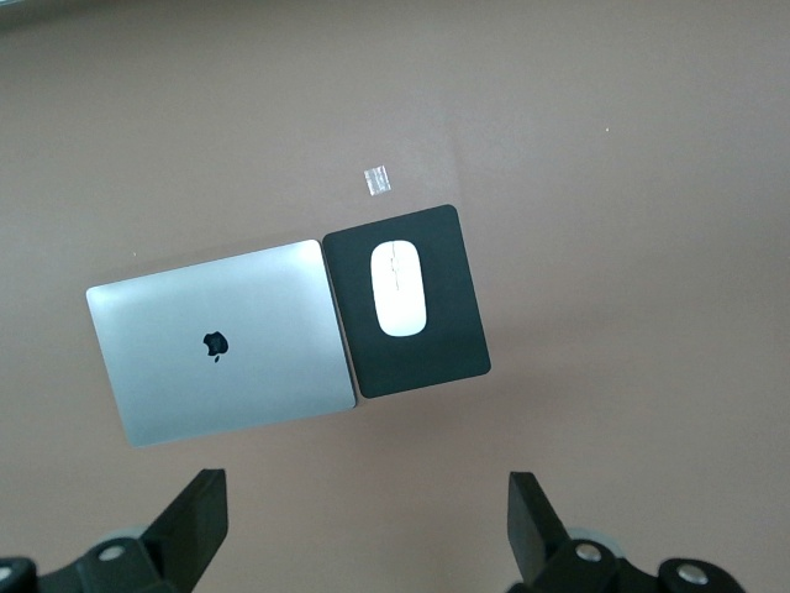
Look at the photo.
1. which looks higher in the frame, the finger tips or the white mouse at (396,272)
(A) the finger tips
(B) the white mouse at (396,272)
(B)
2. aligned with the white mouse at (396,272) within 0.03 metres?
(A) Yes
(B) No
(B)
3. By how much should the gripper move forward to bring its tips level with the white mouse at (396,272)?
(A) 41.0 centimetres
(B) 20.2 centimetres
(A)
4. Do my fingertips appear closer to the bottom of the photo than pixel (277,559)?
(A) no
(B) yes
(A)
